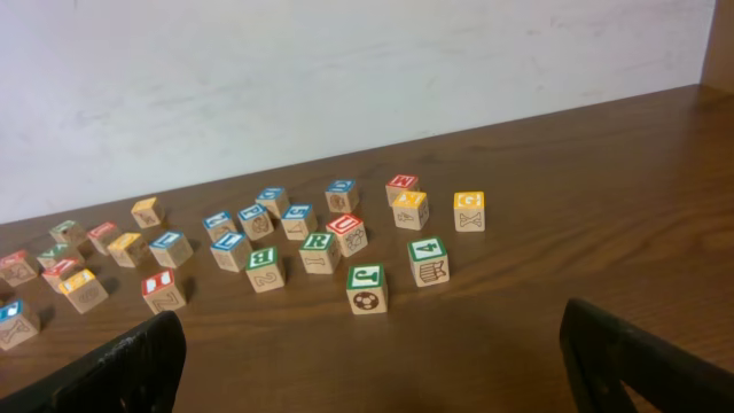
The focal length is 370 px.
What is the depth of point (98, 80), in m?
0.55
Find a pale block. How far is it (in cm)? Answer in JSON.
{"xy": [319, 251], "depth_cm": 36.1}
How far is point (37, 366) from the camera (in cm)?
34.3
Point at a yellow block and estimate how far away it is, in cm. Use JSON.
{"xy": [467, 200], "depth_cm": 38.5}
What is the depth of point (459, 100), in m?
0.60
